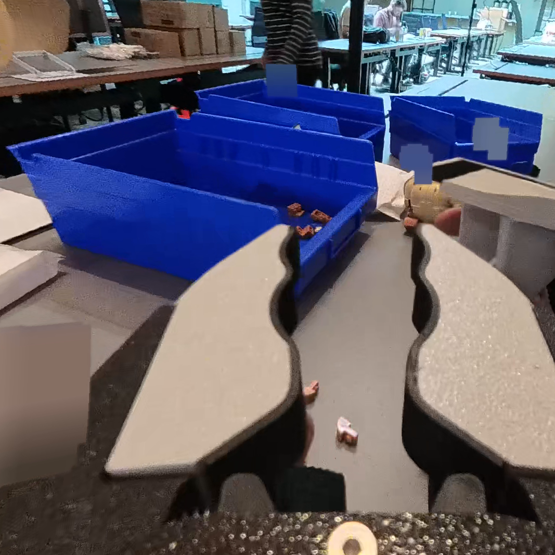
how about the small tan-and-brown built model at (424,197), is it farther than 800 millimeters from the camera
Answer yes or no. No.
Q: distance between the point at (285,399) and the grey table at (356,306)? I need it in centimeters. About 30.9 centimeters apart.
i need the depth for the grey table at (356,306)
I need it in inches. 14.7 inches, roughly.
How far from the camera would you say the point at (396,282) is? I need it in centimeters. It's roughly 40.1 centimeters from the lens.
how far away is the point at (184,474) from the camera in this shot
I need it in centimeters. Looks like 6.5 centimeters.
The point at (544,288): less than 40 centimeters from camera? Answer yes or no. Yes.
